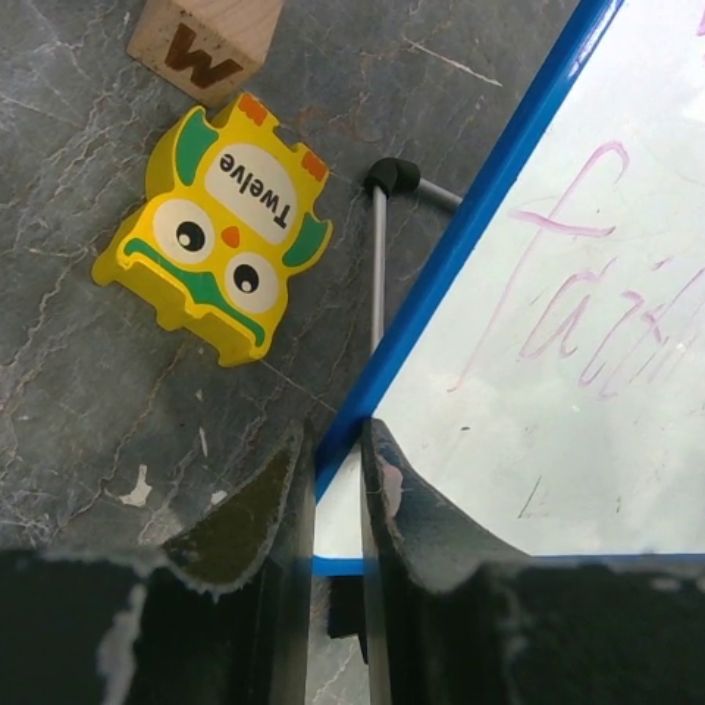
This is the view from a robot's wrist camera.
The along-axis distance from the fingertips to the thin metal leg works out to 3.6 in.
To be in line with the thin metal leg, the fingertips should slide 0.6 in right.
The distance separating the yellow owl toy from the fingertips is 2.5 in.
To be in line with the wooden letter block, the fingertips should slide 1.4 in left.
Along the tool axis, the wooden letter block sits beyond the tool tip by 3.6 in.
